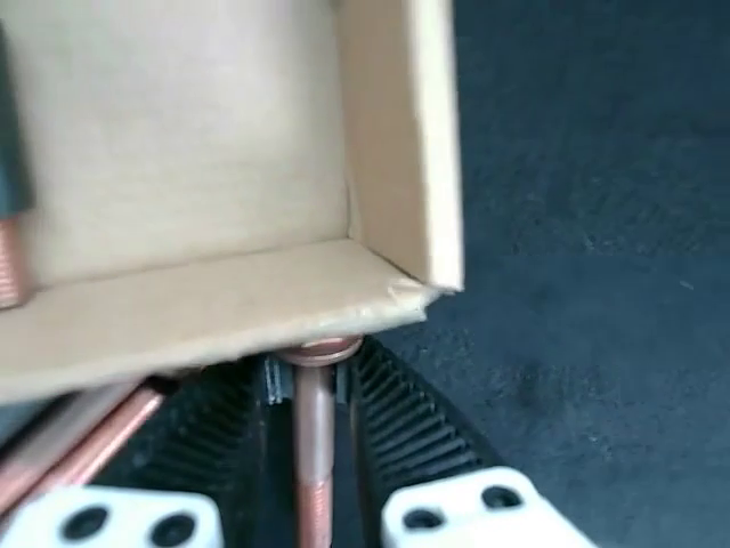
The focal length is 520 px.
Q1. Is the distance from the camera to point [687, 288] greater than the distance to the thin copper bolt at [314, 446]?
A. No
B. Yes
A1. B

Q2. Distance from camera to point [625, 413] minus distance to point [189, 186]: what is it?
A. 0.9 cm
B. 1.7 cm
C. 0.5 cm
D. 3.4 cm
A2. D

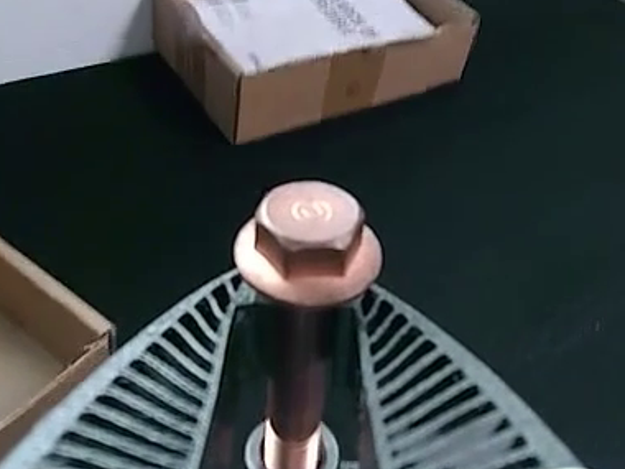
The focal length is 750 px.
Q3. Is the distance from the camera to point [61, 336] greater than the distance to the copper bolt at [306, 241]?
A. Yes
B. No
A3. A

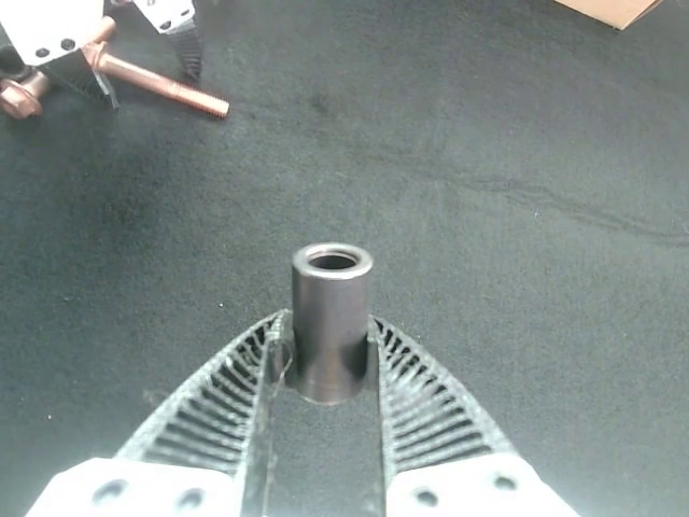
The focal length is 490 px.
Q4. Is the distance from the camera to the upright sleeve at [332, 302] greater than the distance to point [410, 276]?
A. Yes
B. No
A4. B

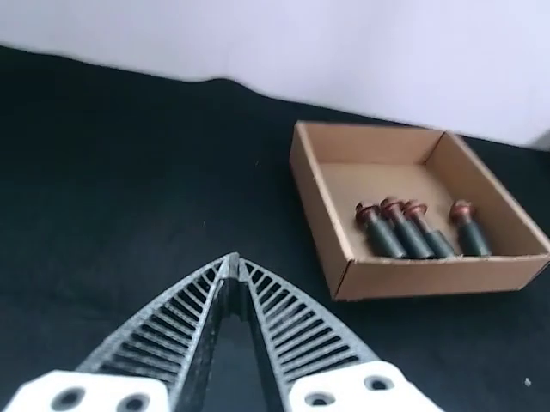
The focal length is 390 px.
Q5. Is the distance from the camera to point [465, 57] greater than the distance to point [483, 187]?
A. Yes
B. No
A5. A

